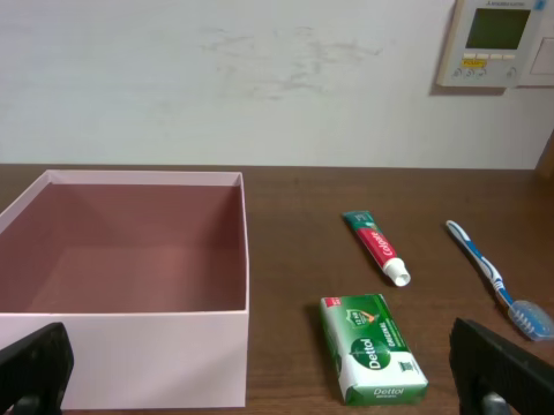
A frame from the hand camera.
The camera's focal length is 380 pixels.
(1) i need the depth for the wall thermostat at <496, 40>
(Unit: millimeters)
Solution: About 585 millimeters.
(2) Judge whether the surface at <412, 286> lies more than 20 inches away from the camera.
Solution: No.
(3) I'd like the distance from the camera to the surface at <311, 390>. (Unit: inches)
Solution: About 10.8 inches.
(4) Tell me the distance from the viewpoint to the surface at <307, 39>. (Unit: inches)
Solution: About 21.5 inches.
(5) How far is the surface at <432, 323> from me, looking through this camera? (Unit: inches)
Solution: About 13.5 inches.
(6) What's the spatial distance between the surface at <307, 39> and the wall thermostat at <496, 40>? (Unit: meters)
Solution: About 0.290 meters.
